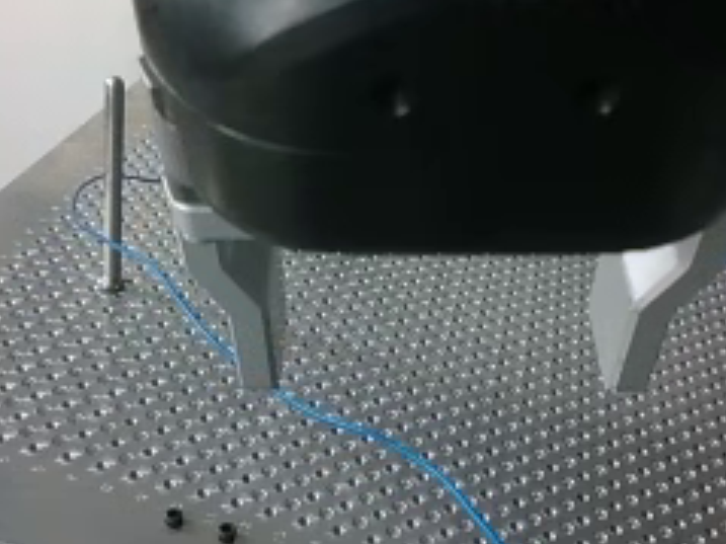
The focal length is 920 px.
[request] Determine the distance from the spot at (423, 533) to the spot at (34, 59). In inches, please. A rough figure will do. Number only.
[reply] 55
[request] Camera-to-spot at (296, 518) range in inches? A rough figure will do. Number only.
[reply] 20
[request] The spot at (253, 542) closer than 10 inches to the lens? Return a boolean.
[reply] False
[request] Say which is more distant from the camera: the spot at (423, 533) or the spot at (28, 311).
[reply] spot at (28, 311)
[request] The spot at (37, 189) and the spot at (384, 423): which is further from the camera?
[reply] spot at (37, 189)
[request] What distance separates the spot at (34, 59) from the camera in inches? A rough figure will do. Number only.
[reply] 65
